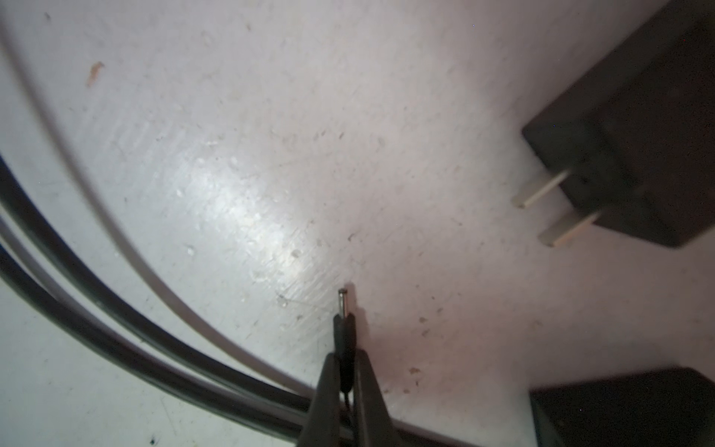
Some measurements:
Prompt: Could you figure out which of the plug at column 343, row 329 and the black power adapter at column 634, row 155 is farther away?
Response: plug

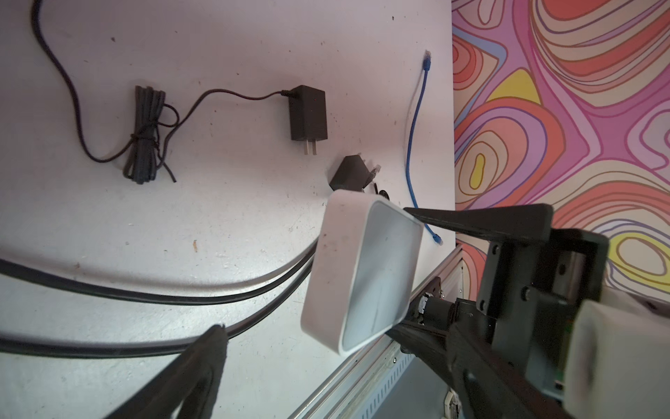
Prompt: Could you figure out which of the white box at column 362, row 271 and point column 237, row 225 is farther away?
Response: point column 237, row 225

